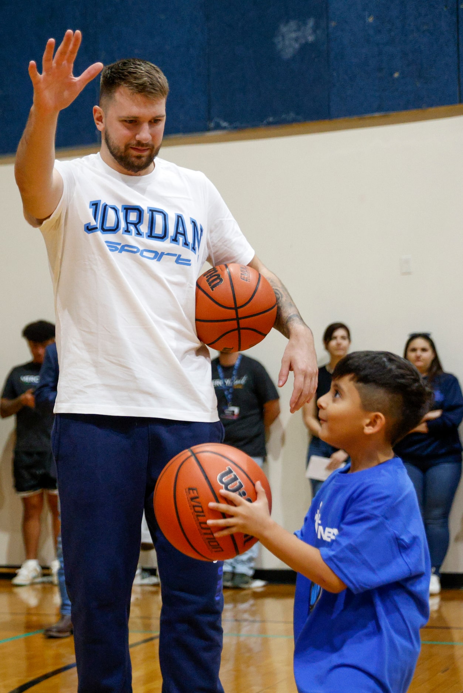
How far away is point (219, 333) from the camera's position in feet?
7.18

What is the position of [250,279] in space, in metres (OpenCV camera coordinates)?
(0.06, -0.21, 2.31)

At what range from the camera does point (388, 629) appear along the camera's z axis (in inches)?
74.2

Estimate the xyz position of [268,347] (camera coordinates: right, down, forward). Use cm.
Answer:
(33, 0, 650)

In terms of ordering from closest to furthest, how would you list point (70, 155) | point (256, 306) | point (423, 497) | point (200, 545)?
point (200, 545) < point (256, 306) < point (423, 497) < point (70, 155)

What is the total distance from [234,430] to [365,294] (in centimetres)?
161

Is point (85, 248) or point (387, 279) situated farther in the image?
point (387, 279)

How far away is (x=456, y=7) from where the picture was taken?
609cm

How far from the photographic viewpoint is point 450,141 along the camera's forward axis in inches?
239

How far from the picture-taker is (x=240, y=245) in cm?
241

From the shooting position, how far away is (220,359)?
6.30 meters

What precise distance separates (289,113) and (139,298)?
4963mm

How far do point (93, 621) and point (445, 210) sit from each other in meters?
5.02

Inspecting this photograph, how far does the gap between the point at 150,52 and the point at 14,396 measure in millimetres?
3450

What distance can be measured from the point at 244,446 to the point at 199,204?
4.04 m

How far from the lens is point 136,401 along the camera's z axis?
1965mm

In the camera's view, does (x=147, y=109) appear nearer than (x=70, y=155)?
Yes

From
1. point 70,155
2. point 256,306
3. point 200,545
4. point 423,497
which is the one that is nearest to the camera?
point 200,545

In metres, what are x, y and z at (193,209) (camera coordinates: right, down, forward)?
(-0.11, -0.41, 2.18)

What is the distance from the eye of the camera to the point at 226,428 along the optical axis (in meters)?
6.11

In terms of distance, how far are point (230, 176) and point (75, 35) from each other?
5.05 m

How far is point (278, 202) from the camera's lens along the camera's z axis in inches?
257

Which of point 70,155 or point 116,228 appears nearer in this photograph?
point 116,228
